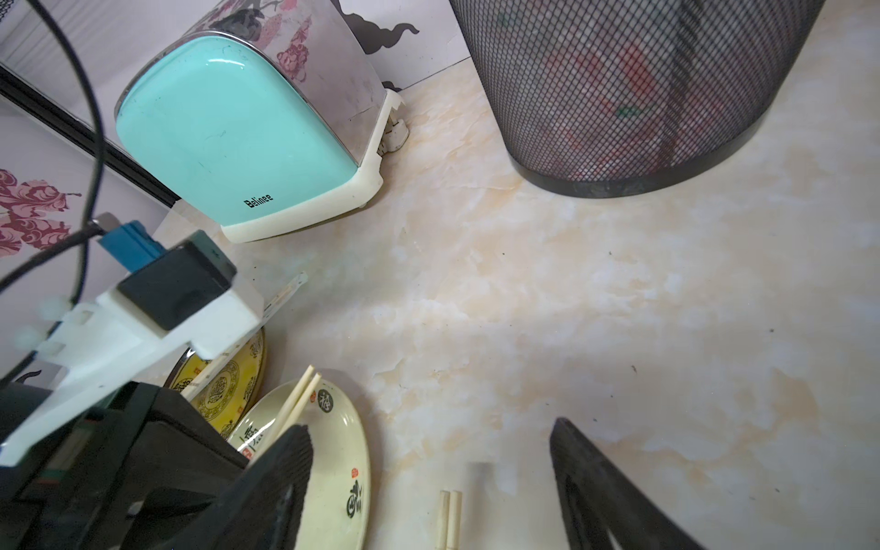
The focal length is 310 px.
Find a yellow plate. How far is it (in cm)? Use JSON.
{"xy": [239, 396], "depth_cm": 29.3}
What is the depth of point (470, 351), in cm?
21.7
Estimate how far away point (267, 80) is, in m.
0.25
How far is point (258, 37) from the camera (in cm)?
25.2
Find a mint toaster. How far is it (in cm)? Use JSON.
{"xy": [239, 132], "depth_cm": 29.0}
